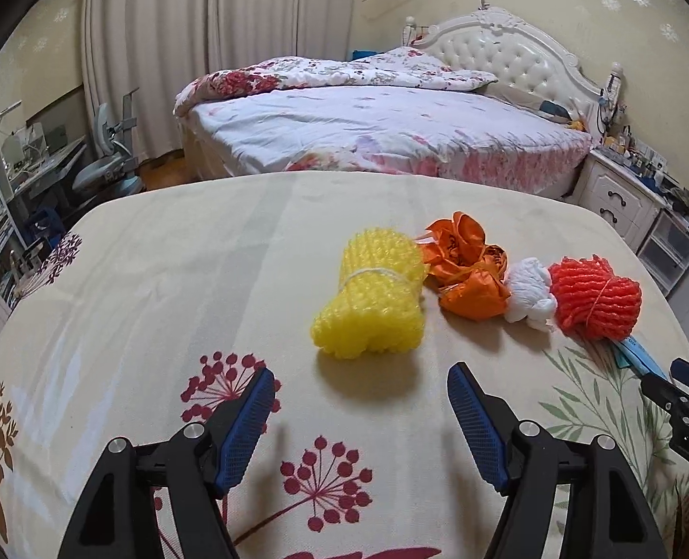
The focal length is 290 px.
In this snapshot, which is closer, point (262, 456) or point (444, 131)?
point (262, 456)

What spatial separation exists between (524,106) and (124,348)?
1903mm

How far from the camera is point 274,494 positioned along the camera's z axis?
10.0cm

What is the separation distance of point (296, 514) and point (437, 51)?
2.75 meters

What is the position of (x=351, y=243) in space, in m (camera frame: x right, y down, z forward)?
(0.004, -0.020, 0.164)

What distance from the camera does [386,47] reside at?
87.87 inches

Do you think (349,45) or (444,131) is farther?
(349,45)

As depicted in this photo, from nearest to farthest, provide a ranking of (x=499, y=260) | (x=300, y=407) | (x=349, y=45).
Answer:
1. (x=300, y=407)
2. (x=499, y=260)
3. (x=349, y=45)

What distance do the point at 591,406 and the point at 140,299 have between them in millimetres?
319

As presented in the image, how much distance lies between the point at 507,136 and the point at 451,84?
35.88 inches

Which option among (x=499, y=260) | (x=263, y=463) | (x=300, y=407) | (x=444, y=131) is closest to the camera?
(x=263, y=463)

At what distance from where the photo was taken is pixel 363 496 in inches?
3.96

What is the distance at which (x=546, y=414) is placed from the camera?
122 mm

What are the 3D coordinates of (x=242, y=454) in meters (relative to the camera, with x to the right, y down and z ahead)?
(-0.033, 0.053, 0.075)

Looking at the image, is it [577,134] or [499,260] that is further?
[577,134]

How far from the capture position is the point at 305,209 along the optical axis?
25.7 cm

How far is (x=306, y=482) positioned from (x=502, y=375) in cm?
11.9

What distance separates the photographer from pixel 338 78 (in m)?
0.98

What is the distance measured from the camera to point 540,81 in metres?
1.28

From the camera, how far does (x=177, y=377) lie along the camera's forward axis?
139 millimetres

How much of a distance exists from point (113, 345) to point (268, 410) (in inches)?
5.41

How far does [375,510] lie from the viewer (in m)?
0.10

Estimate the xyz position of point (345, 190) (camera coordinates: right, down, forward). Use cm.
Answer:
(0.1, -8.8, 28.0)
